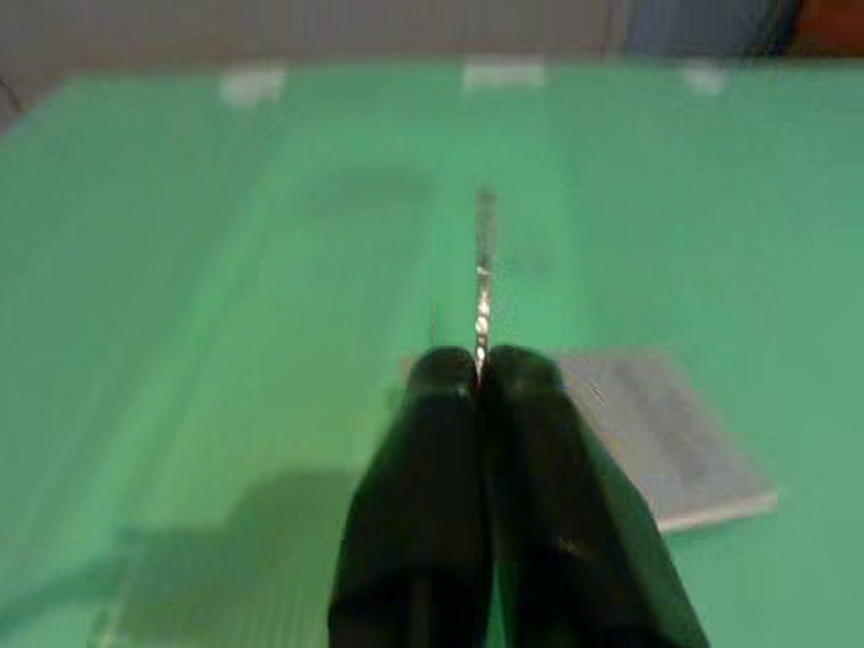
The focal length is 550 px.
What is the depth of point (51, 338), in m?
0.182
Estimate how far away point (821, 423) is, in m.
0.153
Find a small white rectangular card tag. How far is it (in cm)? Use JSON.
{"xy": [668, 439], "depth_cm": 14.8}
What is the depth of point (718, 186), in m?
0.232
